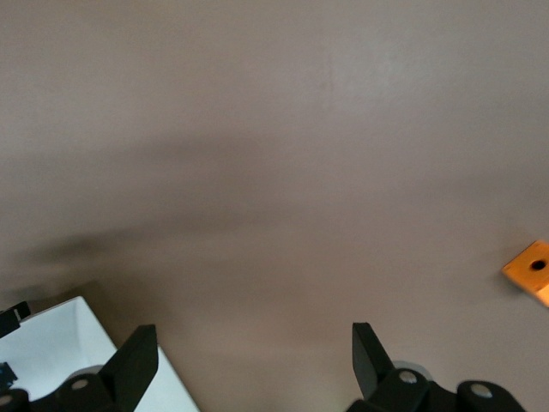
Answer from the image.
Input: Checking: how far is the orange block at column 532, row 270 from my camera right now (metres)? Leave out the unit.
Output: 0.496
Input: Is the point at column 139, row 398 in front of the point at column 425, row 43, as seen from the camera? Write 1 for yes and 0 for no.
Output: 1
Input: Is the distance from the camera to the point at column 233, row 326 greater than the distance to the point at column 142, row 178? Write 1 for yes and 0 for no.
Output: 1
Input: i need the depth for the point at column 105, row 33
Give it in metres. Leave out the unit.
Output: 0.427
